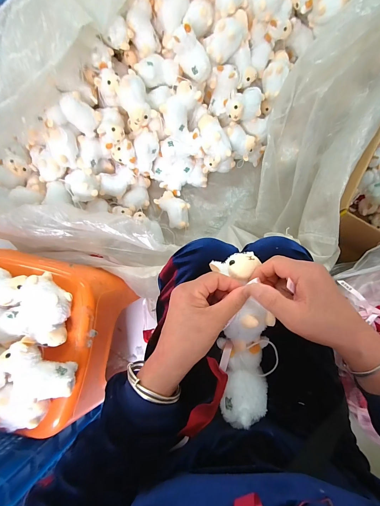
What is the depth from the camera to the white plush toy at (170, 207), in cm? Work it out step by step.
Edge pixels: (164, 191), (187, 227)
True size across the view ≈ 13.3 cm
Size in the image = √((187 - 164)² + (227 - 191)²) = 43 px
Focal length ≈ 250 px
Distance from the camera = focal length × true size / size in the image = 250 × 13.3 / 43 = 77.3 cm
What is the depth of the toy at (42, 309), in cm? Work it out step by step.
Edge pixels: (45, 272), (45, 345)
True size across the view ≈ 13.2 cm
Size in the image = 345 - 272 = 73 px
Distance from the camera = focal length × true size / size in the image = 250 × 13.2 / 73 = 45.2 cm
